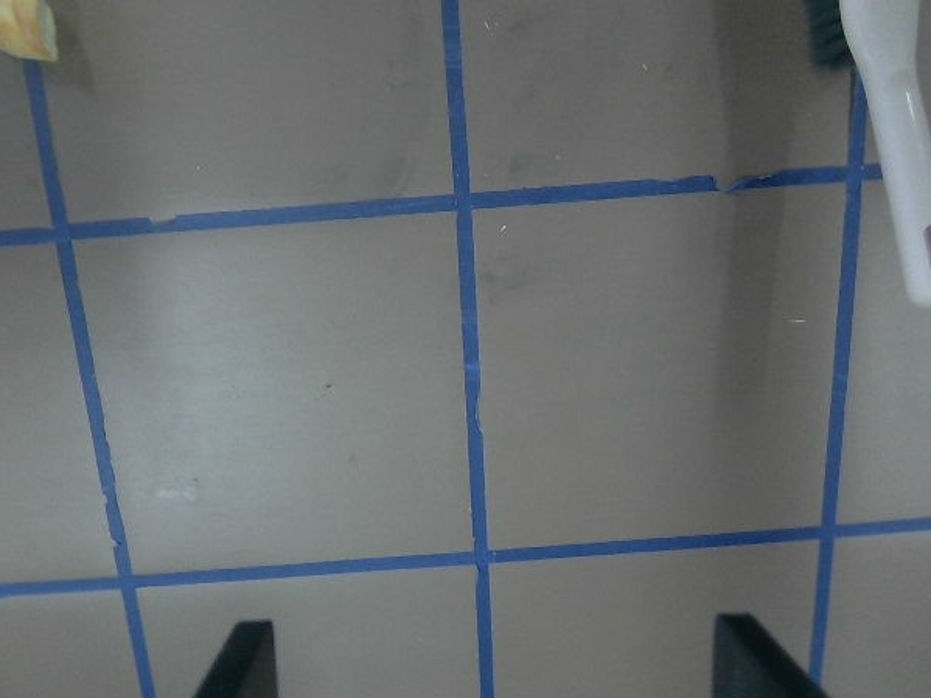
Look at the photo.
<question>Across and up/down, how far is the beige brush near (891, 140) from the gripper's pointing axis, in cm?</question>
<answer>Go 22.0 centimeters right and 15.8 centimeters up.</answer>
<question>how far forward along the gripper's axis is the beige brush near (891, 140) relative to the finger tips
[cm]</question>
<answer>22.0 centimeters in the pointing direction.</answer>
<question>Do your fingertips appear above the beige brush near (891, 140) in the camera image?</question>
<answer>No.</answer>
